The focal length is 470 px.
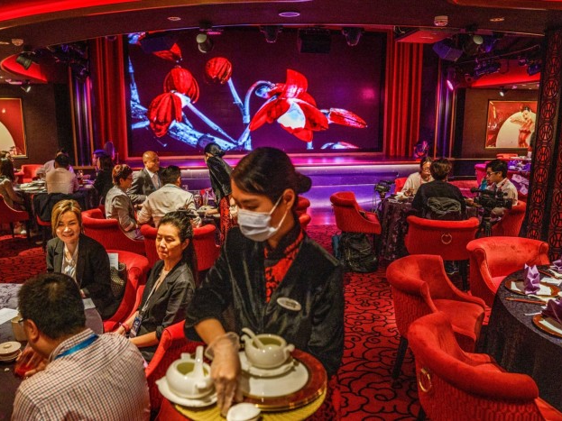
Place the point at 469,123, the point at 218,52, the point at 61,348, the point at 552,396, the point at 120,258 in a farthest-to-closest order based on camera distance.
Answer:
the point at 469,123 → the point at 218,52 → the point at 120,258 → the point at 552,396 → the point at 61,348

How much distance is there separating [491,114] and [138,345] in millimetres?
13193

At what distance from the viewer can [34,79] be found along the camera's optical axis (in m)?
10.00

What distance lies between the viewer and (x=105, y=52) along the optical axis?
10.1m

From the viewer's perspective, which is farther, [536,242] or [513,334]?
[536,242]

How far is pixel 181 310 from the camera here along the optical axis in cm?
226

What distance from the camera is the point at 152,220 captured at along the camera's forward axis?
454 centimetres

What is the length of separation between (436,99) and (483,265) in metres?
9.67

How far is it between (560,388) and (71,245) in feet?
8.83

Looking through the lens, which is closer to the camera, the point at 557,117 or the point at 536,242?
the point at 536,242

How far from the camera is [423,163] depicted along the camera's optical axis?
20.3 feet

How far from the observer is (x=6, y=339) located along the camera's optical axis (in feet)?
6.68

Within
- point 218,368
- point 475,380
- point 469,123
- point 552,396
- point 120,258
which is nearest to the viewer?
point 218,368

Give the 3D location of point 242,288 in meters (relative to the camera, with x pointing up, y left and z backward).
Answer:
(-0.21, 0.10, -1.25)

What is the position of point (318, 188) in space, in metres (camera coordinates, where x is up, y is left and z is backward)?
(0.48, -0.84, -10.38)

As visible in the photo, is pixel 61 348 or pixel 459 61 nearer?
pixel 61 348

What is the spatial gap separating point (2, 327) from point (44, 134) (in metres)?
10.4

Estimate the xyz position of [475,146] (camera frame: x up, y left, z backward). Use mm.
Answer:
(1786, -5433, -13113)

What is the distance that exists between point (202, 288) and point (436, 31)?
543cm

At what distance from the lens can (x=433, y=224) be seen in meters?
4.43

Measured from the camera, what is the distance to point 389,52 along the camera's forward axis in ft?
37.9

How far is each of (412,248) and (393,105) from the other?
25.7ft

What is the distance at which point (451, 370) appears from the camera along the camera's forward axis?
1714 millimetres
